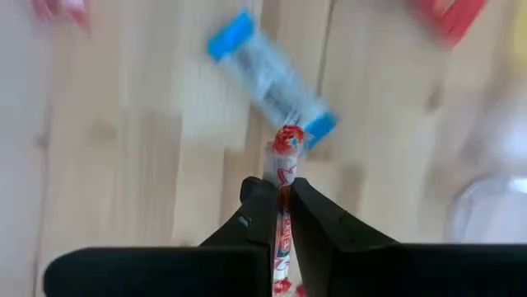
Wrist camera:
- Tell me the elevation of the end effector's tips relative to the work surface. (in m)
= 0.076
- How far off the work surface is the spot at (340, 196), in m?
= 0.000
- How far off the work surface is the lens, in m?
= 0.182
